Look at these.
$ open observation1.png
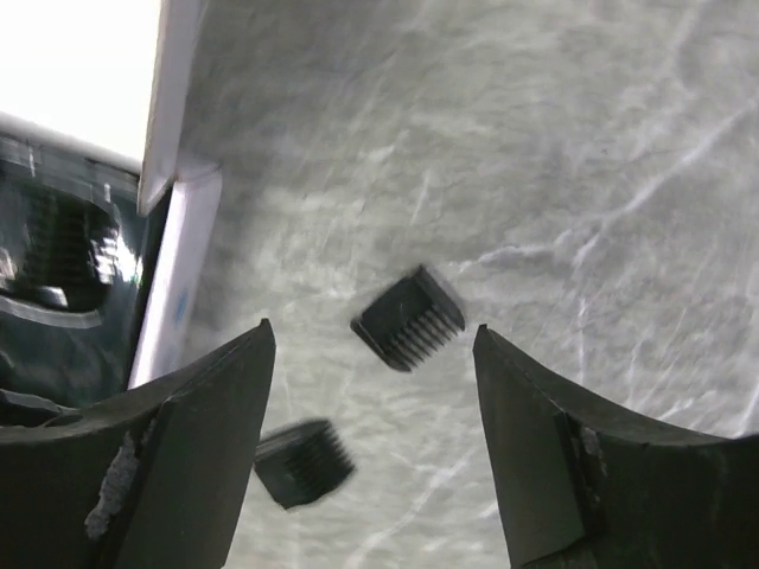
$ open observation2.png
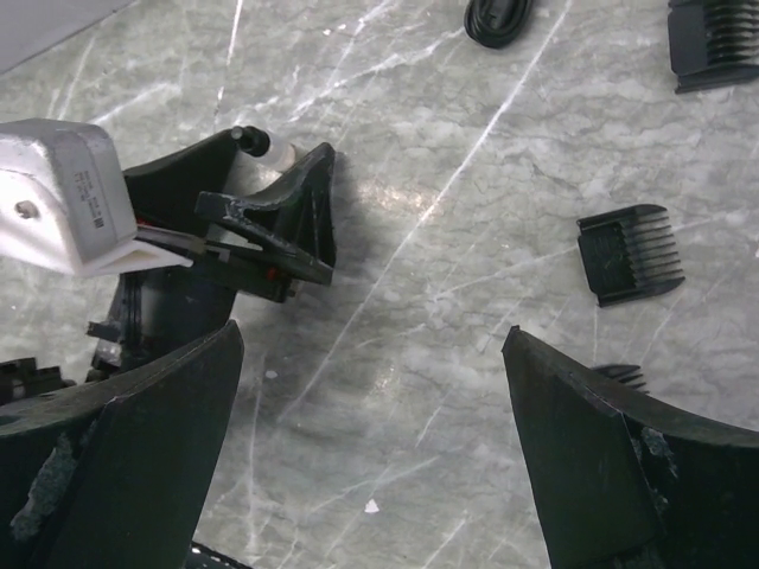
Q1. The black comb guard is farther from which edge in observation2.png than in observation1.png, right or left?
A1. left

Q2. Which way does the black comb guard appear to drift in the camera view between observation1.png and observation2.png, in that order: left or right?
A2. right

